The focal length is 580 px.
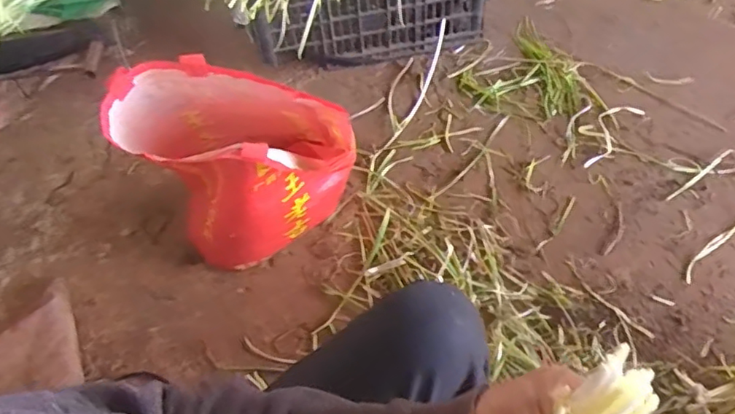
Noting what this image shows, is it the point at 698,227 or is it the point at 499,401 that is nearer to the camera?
the point at 499,401

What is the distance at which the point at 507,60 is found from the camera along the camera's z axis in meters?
1.289

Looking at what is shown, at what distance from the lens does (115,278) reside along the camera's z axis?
1.040 m

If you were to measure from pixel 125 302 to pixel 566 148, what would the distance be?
87.2 cm

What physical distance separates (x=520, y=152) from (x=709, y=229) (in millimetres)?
355

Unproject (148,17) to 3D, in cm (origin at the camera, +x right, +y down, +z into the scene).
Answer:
(-47.6, -41.1, 126.2)

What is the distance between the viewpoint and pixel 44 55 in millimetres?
1142

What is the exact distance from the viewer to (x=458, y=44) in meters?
1.311

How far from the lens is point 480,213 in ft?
3.488

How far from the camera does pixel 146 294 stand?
101.3 cm

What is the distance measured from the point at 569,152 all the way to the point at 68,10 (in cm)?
104.7

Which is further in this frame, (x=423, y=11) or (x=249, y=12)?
(x=423, y=11)

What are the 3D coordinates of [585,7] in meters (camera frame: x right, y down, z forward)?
(0.518, -0.474, 1.381)

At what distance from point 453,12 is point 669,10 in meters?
0.545

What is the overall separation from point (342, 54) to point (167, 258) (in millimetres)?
566

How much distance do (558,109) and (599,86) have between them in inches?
4.08

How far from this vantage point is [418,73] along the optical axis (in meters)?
1.276

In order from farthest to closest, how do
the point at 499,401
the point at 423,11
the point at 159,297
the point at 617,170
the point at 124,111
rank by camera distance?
1. the point at 423,11
2. the point at 617,170
3. the point at 159,297
4. the point at 124,111
5. the point at 499,401

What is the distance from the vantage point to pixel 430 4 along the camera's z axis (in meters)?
1.223

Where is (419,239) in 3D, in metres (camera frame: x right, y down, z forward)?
(0.093, 0.058, 1.031)

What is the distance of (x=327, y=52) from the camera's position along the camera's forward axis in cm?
125.6

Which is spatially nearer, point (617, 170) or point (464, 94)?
point (617, 170)

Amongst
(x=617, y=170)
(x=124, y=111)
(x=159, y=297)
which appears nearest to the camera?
(x=124, y=111)
